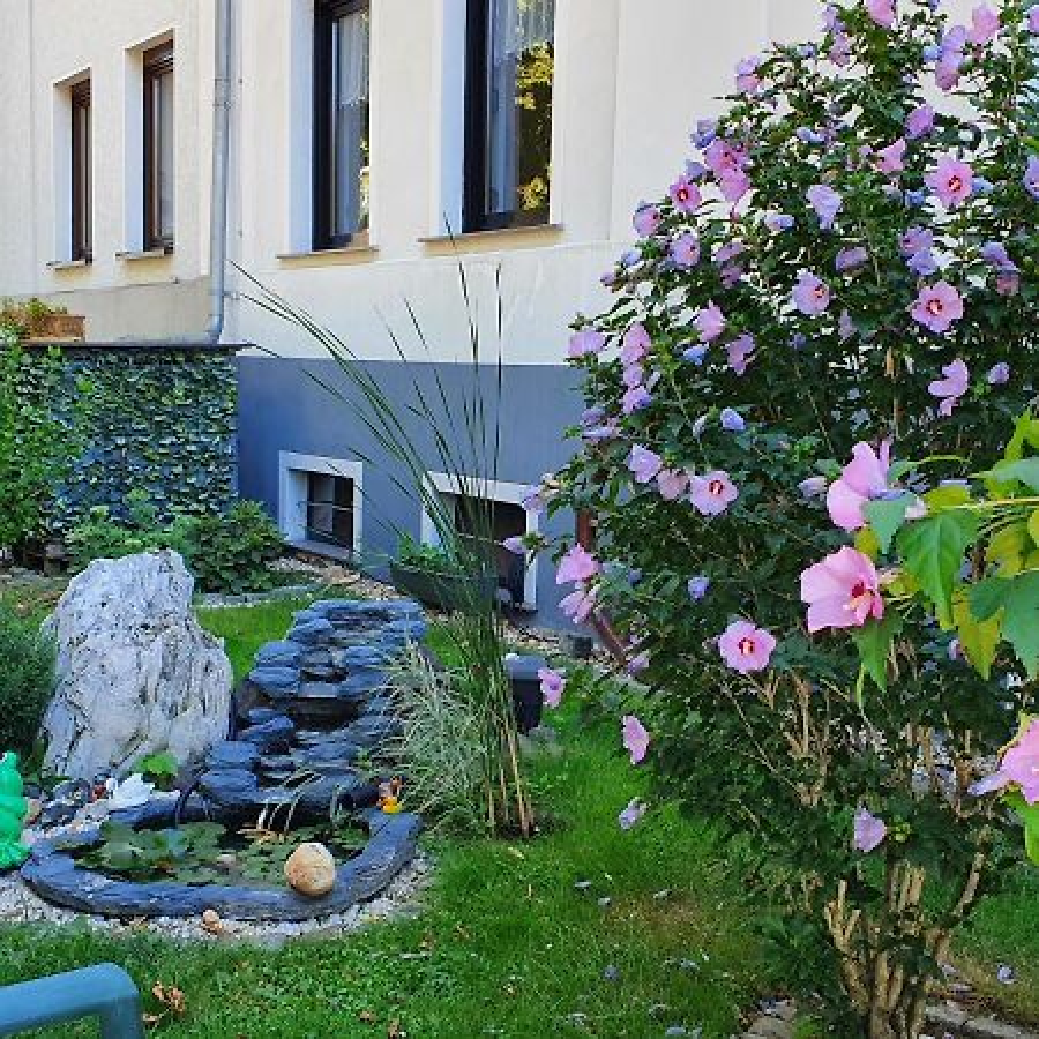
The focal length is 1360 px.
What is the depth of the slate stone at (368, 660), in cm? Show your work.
Endpoints: (341, 659), (389, 655)
Physical size ≈ 17.4 cm
Size in pixels = sqrt((389 - 341)^2 + (659 - 655)^2) = 48 px
Depth = focal length * physical size / size in pixels = 1360 * 17.4 / 48 = 493.0 cm
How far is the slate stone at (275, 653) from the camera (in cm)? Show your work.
Endpoints: (256, 655), (302, 655)
Physical size ≈ 17.3 cm
Size in pixels = 302 - 256 = 46 px
Depth = focal length * physical size / size in pixels = 1360 * 17.3 / 46 = 511.5 cm
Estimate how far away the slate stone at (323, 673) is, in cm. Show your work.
Endpoints: (301, 672), (345, 675)
Physical size ≈ 16.3 cm
Size in pixels = sqrt((345 - 301)^2 + (675 - 672)^2) = 44 px
Depth = focal length * physical size / size in pixels = 1360 * 16.3 / 44 = 503.8 cm
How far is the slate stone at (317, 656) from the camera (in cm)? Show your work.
Endpoints: (302, 656), (332, 658)
Physical size ≈ 11.4 cm
Size in pixels = sqrt((332 - 302)^2 + (658 - 656)^2) = 30 px
Depth = focal length * physical size / size in pixels = 1360 * 11.4 / 30 = 516.8 cm
